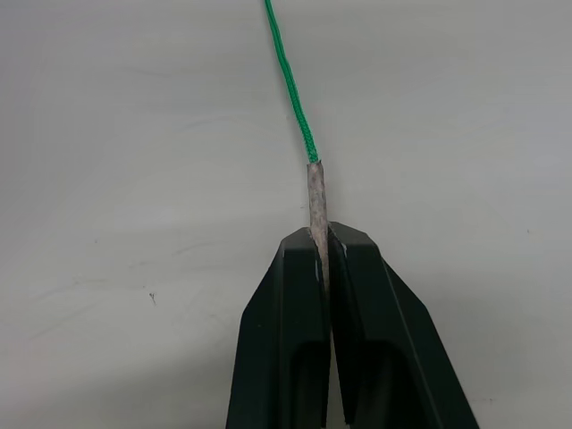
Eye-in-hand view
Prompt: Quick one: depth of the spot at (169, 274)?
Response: Approximately 4.0 in.

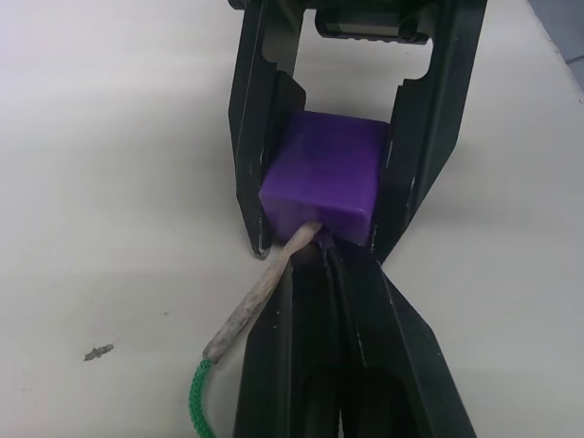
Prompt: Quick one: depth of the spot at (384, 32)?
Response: Approximately 4.6 in.

